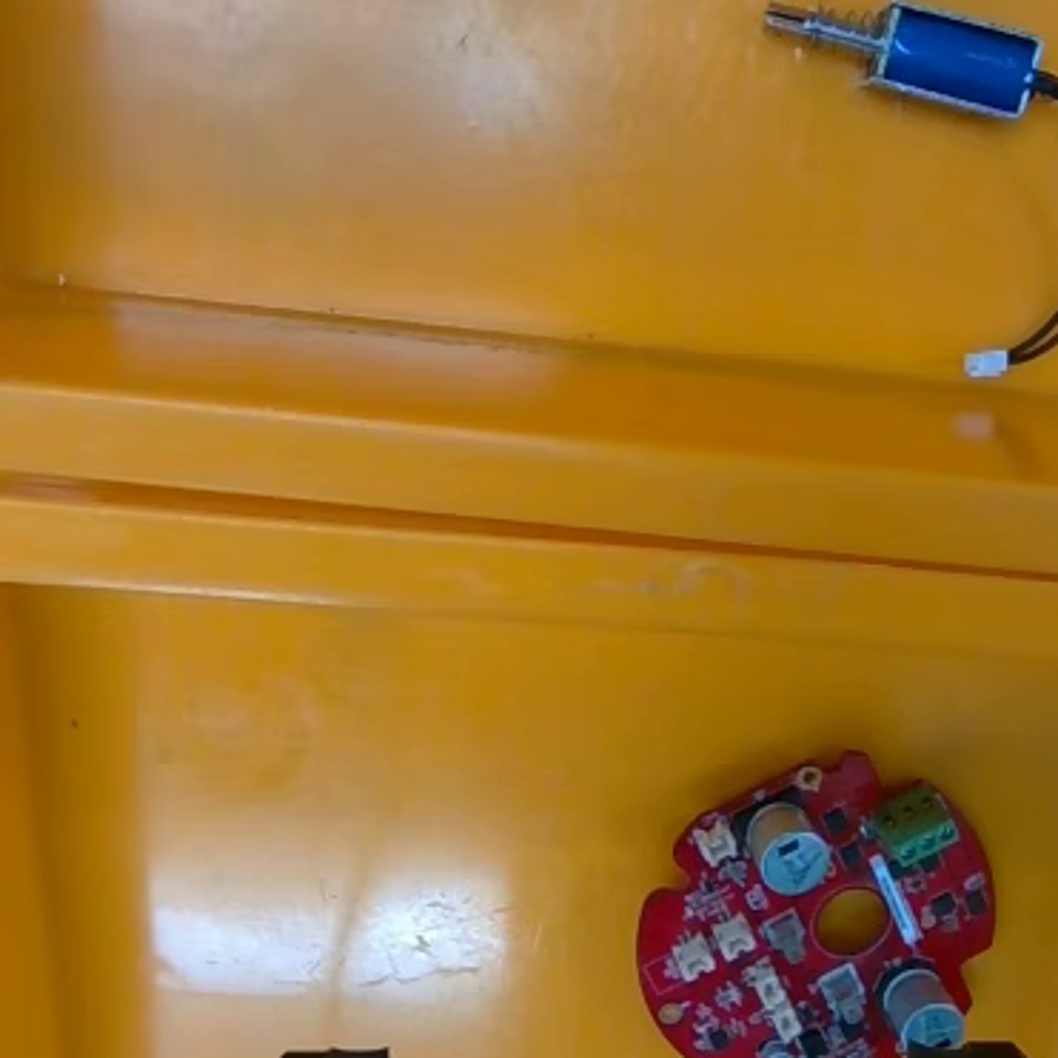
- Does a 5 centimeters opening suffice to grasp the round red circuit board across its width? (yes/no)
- no
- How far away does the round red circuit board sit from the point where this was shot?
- Depth: 27.2 centimeters.
